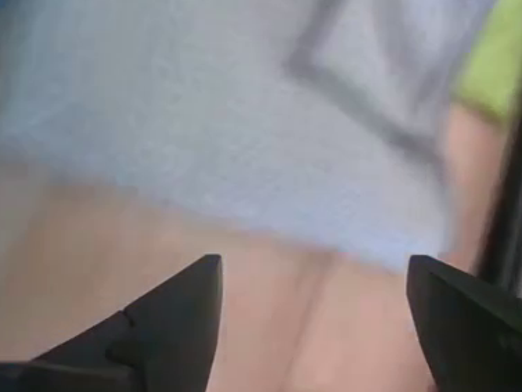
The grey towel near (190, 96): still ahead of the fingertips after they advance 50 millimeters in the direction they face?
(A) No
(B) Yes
B

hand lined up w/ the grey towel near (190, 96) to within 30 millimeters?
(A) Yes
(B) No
B

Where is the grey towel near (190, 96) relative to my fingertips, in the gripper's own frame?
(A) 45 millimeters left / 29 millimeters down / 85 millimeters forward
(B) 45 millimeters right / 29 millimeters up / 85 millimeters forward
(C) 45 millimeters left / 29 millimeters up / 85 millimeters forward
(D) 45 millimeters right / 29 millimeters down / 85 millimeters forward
C

